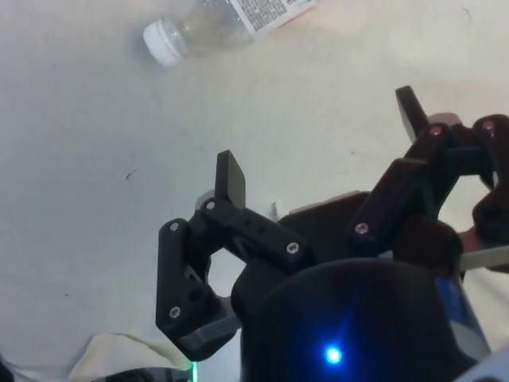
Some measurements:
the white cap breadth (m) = 0.017
